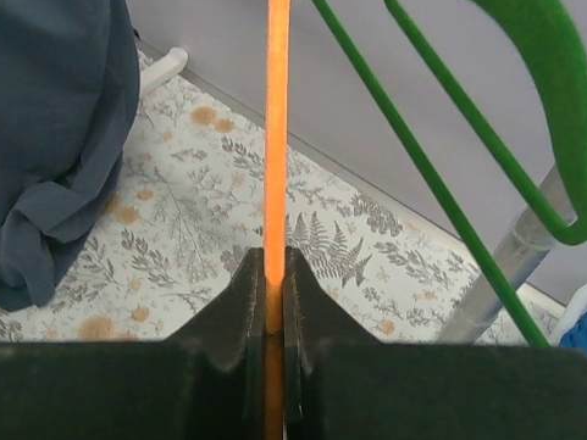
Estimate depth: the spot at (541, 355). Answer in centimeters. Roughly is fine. Maybe 3 cm.
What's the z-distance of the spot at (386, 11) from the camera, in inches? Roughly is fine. The spot at (386, 11) sits about 19 in away.
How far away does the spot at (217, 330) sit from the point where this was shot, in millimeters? That's 83 mm.
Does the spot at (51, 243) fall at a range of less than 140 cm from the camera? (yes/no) Yes.
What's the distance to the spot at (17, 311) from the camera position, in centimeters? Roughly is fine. Estimated at 57 cm.
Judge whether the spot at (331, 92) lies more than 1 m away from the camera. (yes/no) No.
